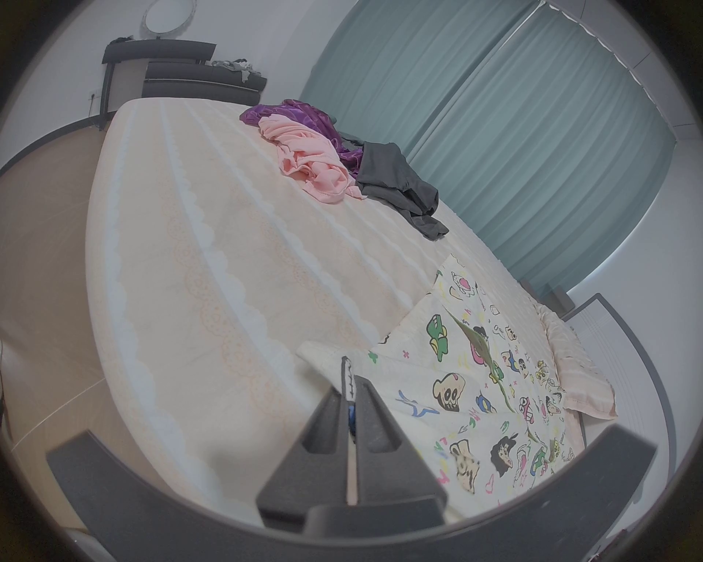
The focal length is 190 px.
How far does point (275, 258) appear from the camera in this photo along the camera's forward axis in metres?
0.157

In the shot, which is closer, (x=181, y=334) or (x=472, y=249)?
(x=181, y=334)

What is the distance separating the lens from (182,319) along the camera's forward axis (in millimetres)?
91

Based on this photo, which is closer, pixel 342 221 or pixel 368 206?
pixel 342 221

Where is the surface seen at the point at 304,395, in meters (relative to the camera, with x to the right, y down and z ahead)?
(-0.027, 0.069, 0.102)

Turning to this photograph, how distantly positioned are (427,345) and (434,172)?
1.578m

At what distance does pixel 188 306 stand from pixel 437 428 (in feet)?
0.637

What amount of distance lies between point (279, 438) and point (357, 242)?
214 millimetres

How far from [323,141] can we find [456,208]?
141.8 cm

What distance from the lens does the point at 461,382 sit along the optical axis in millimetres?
158

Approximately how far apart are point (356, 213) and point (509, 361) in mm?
379

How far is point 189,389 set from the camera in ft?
0.238

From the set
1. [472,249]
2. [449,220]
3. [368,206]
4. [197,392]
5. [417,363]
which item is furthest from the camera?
[449,220]

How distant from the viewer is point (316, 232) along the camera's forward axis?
0.688 feet

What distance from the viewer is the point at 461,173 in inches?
47.34

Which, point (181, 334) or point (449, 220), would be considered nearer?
point (181, 334)

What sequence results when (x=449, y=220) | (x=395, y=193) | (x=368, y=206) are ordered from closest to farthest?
(x=368, y=206) < (x=395, y=193) < (x=449, y=220)

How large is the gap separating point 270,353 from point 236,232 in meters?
0.110

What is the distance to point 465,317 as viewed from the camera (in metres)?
0.236

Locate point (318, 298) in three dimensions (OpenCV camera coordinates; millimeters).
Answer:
(-25, 14, 155)

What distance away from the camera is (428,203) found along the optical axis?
1.510 feet

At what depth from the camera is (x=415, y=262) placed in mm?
287

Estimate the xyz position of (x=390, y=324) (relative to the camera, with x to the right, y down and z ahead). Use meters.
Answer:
(0.039, 0.042, 0.179)
